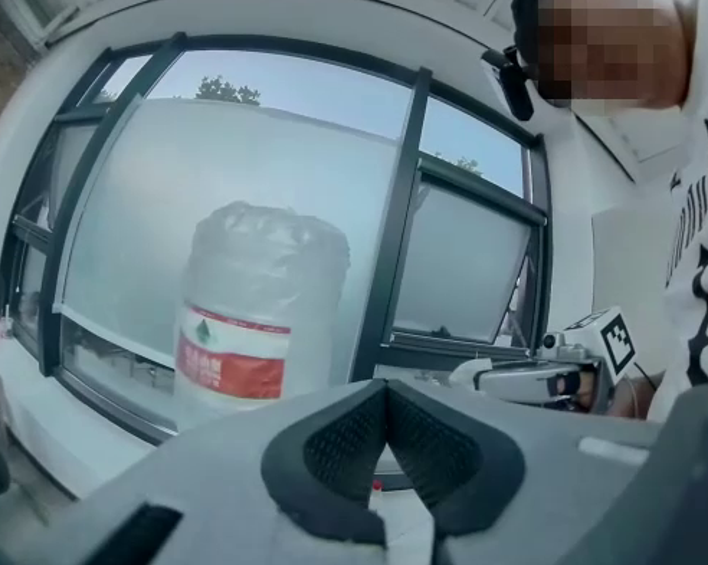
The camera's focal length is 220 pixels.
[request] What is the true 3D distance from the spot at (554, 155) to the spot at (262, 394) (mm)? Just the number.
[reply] 1787
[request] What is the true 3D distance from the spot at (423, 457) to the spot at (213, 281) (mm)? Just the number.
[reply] 289
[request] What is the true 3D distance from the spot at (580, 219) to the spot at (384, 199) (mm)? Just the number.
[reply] 1035
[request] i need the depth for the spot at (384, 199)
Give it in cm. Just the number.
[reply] 88.0
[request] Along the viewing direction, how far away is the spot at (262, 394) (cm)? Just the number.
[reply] 26.0
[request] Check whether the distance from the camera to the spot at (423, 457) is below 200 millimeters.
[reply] Yep.
